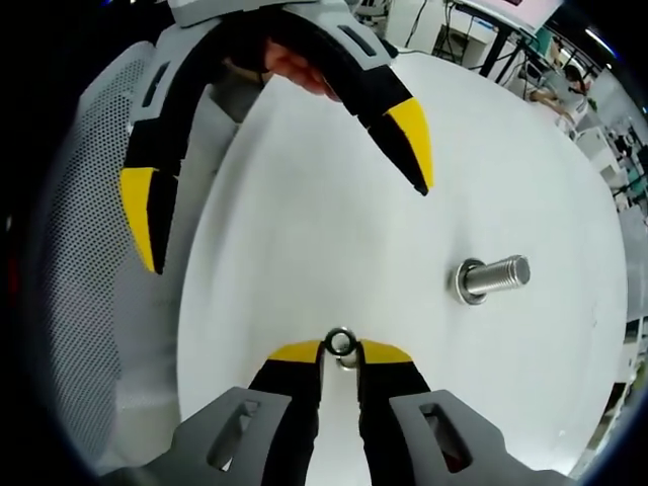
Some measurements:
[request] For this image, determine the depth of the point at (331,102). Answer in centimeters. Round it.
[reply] That's 20 cm.
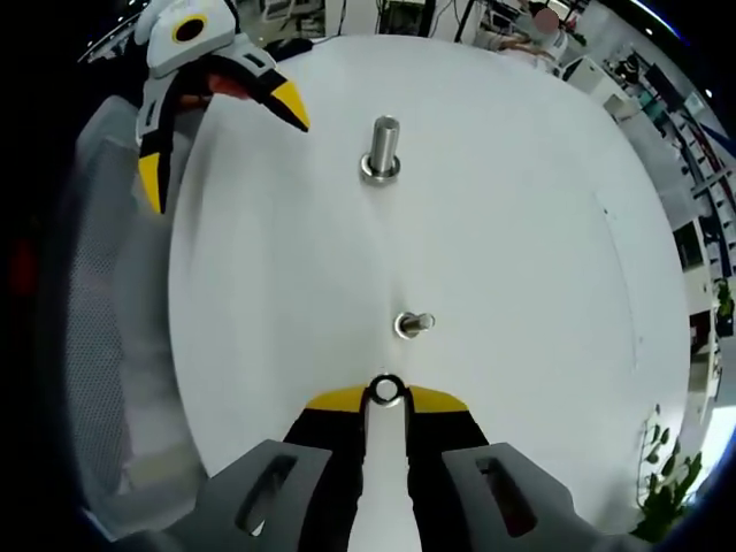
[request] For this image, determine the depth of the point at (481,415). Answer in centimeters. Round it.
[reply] That's 18 cm.
